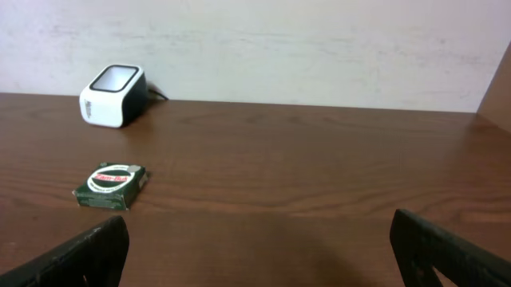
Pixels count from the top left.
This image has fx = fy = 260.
Please say distance from gripper finger tip until the green ointment box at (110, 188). In inches, please. Leave out the unit.

11.1

